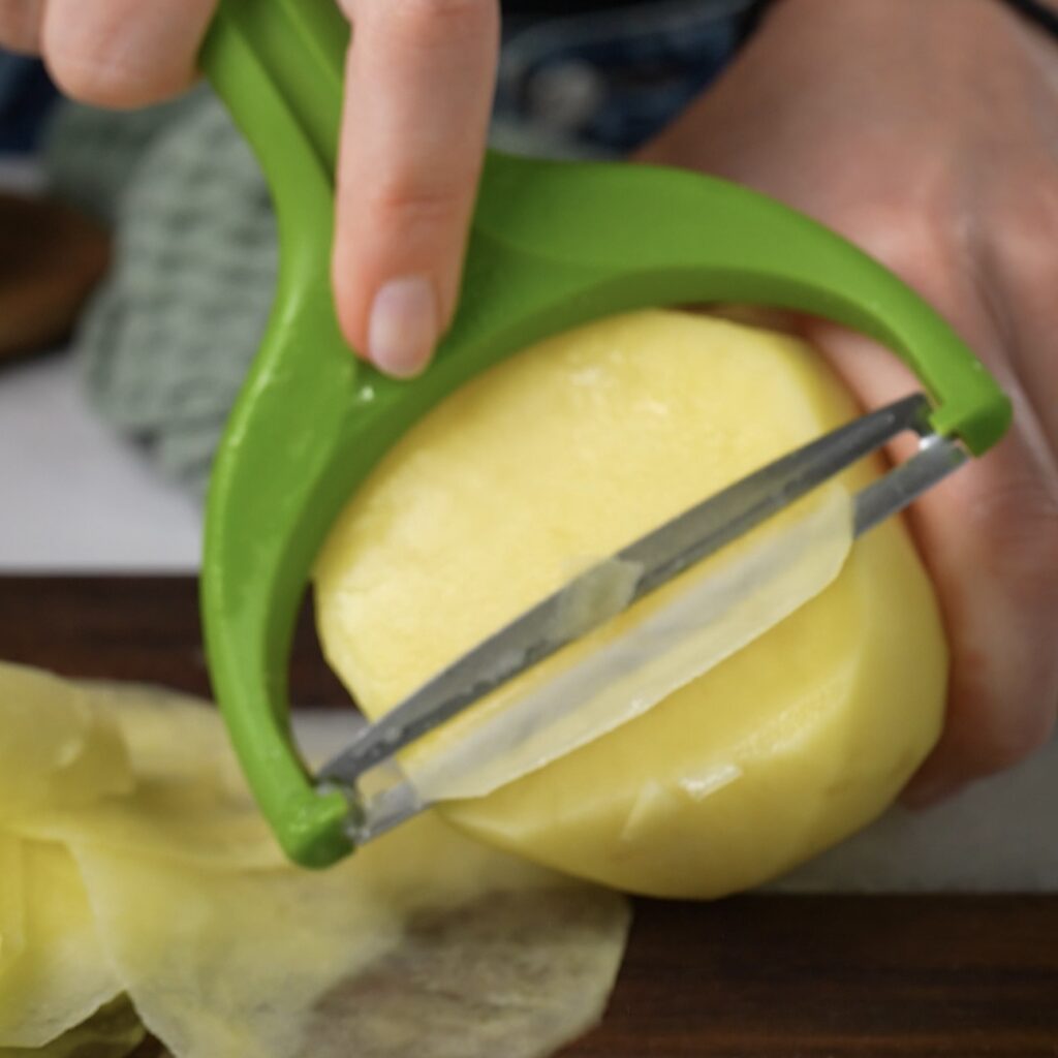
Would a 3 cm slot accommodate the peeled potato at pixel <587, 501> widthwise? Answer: no
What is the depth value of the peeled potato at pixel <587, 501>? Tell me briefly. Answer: About 23.7 cm.
